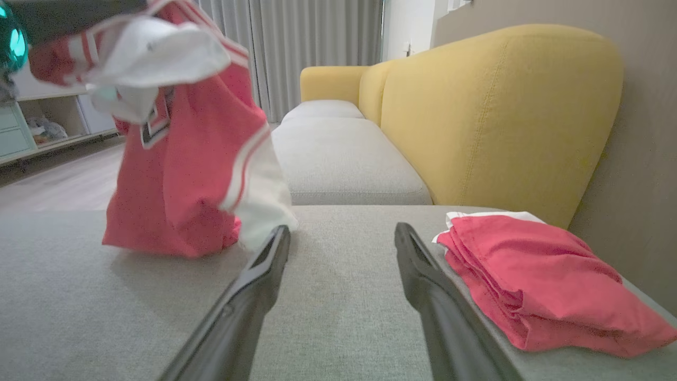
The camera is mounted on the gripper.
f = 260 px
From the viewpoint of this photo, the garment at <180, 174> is 22.6 cm away.
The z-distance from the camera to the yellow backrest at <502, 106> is 48.6 cm.
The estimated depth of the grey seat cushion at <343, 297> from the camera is 24.7 cm.
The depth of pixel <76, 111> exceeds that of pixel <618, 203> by 151.1 cm.
